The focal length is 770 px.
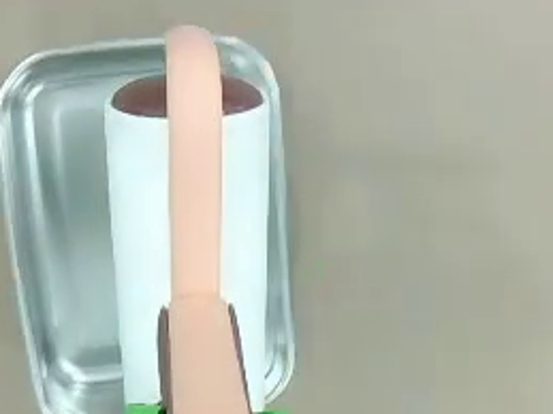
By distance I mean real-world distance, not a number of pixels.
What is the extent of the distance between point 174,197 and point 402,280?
29.7cm

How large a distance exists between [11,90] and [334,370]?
243 mm

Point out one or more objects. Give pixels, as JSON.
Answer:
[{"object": "roll", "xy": [156, 195]}, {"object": "pan", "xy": [50, 316]}]

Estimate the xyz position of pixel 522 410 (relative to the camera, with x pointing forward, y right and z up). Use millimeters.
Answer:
(490, 166, -134)

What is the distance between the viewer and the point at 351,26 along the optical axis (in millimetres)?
418

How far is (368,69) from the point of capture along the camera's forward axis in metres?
0.424

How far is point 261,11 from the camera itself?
40.3 cm

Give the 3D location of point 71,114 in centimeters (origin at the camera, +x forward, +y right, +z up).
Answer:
(38.1, -10.3, 4.8)

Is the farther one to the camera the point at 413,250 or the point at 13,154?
the point at 413,250

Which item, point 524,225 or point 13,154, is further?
point 524,225

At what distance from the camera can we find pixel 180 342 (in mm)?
159

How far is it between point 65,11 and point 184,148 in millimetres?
237

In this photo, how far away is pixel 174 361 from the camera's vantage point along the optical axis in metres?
0.152

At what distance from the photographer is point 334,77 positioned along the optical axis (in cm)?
42.0

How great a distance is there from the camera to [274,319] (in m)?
0.378

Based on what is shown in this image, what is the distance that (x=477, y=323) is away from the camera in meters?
0.469

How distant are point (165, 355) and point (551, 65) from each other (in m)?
0.378

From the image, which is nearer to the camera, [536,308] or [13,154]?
[13,154]
